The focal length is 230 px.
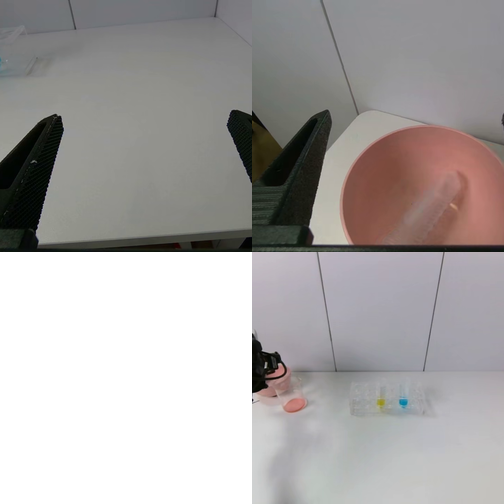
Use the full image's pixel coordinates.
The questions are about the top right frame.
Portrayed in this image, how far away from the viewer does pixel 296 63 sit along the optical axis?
1.347ft

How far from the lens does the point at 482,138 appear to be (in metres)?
0.31

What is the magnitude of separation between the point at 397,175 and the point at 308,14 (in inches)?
9.60

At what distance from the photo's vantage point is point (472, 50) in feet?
0.76

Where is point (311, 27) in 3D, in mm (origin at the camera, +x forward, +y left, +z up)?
(329, 94, 140)

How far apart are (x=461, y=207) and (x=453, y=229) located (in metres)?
0.02

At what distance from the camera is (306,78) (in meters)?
0.43

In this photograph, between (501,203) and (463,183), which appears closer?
(501,203)

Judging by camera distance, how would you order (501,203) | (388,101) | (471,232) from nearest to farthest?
(501,203) → (471,232) → (388,101)

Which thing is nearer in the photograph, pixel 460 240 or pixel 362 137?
pixel 460 240

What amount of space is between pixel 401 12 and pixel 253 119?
0.92 m

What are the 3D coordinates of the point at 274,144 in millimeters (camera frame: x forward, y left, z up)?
(1552, 676, -123)

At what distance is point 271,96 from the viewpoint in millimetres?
569

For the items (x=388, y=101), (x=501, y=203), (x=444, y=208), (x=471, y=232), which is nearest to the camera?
(x=501, y=203)

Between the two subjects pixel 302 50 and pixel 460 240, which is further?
pixel 302 50

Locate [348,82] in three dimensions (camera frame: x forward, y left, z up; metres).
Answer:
(0.379, 0.048, 0.072)

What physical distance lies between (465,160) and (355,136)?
182 mm

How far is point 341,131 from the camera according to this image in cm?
51.8

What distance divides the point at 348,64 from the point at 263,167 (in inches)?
51.41

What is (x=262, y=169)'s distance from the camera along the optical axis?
1421 mm

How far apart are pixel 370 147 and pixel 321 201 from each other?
0.376ft

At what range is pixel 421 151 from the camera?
0.26 m

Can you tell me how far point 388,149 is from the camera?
0.25 m
